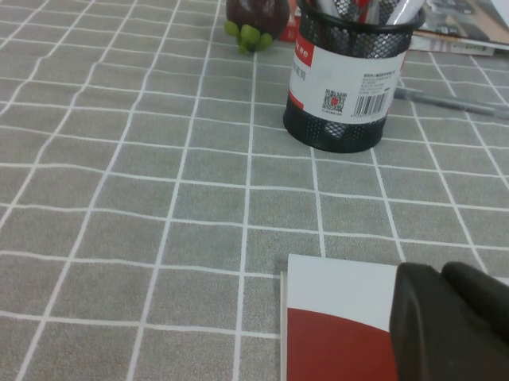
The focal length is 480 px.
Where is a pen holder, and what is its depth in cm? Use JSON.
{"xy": [347, 67], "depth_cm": 33.6}
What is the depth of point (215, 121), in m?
0.399
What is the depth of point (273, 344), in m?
0.246
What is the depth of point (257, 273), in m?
0.280
